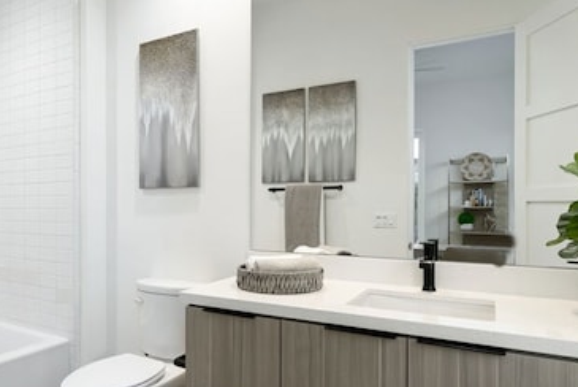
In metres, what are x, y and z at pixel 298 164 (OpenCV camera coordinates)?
(0.03, -0.13, 2.08)

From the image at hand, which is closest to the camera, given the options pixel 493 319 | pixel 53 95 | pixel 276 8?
pixel 493 319

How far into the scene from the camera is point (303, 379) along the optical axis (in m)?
1.40

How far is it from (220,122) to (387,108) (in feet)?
2.49

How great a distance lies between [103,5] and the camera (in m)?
2.55

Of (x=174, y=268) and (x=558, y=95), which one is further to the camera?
(x=174, y=268)

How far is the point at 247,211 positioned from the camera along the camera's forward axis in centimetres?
215

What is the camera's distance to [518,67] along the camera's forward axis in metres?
1.78

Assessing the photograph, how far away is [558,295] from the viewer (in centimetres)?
170

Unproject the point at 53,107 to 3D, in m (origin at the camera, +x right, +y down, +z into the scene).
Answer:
(-1.36, -0.50, 2.50)

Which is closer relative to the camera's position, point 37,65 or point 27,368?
point 27,368

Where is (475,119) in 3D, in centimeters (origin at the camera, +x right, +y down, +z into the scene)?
(66, -26, 180)

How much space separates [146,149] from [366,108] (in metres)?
1.15

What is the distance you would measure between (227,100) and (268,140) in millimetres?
292

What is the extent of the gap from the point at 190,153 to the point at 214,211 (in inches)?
12.5

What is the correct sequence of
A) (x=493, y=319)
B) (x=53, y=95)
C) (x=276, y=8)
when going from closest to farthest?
(x=493, y=319)
(x=276, y=8)
(x=53, y=95)

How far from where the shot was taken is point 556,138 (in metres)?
1.73

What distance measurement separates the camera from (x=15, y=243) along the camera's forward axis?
2601 mm

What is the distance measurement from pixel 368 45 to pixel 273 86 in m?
0.43

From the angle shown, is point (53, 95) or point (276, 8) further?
point (53, 95)

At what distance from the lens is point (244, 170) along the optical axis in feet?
7.04

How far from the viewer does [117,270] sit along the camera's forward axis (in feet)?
8.17

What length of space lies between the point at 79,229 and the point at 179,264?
24.6 inches
